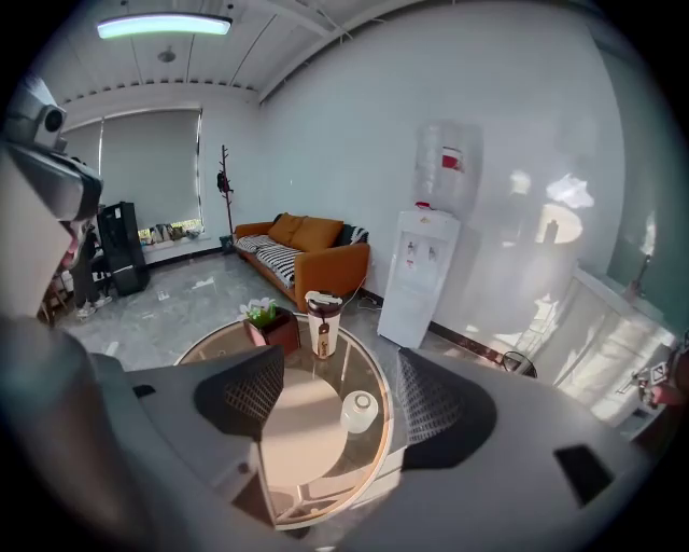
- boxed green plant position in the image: (271, 320)
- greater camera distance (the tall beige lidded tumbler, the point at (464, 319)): The point at (464, 319)
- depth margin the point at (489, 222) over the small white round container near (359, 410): 48.0 centimetres
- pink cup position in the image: Pink cup not found
